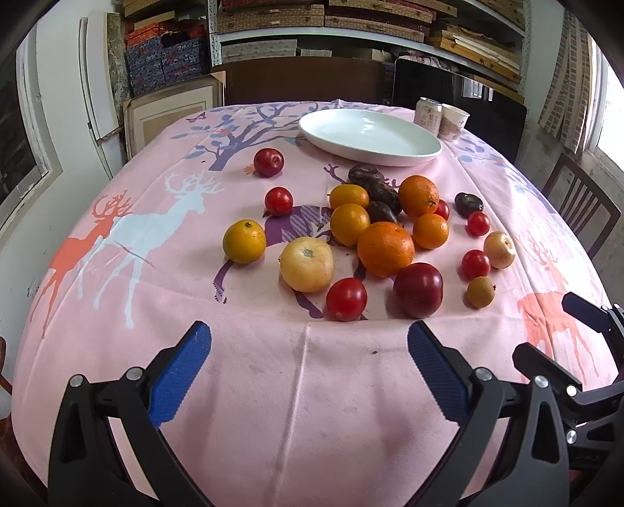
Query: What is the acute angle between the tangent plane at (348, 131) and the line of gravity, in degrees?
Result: 85 degrees.
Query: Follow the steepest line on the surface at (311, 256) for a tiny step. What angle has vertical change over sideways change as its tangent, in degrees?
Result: 4 degrees.
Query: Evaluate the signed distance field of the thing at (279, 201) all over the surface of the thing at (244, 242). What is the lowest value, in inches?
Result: 2 inches.
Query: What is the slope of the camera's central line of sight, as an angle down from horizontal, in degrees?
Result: 48 degrees.
